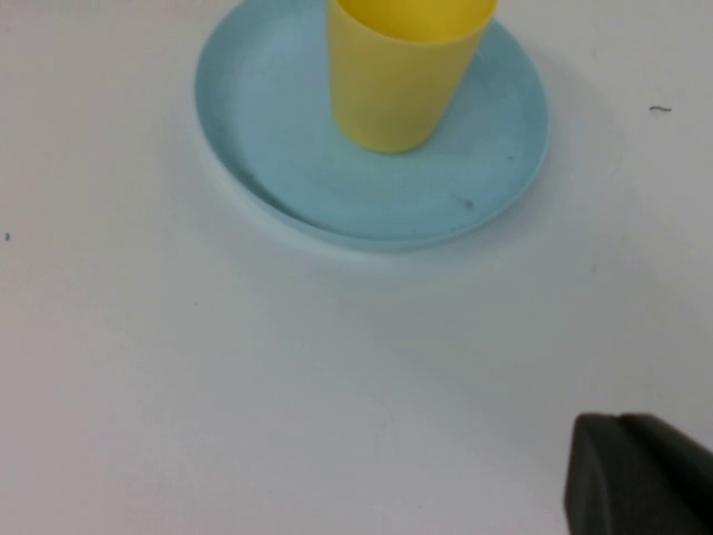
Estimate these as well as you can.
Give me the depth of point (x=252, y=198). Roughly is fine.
~31 centimeters
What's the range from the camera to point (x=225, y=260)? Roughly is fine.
~31 centimeters
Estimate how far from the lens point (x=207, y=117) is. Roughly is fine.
~33 centimeters
